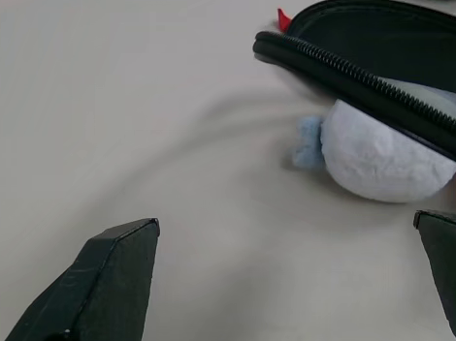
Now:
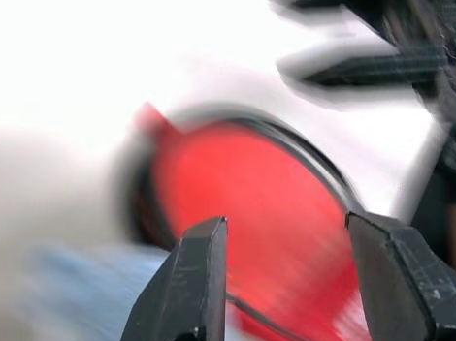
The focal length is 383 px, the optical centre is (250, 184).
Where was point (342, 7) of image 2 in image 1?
out of view
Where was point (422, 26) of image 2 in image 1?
out of view
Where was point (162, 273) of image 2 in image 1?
on the gripper
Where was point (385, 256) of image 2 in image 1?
on the gripper
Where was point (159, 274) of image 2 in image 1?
on the gripper
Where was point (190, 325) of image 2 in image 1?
on the gripper
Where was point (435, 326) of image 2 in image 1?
on the gripper
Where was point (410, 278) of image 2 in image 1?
on the gripper
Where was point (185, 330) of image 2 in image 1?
on the gripper
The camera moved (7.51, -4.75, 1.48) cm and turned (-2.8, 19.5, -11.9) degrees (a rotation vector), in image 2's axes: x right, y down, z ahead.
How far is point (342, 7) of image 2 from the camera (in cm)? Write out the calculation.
In image 1: out of view, so can't triangulate
Depth: about 21.1 cm
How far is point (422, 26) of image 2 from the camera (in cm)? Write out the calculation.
In image 1: out of view, so can't triangulate
Depth: about 17.8 cm
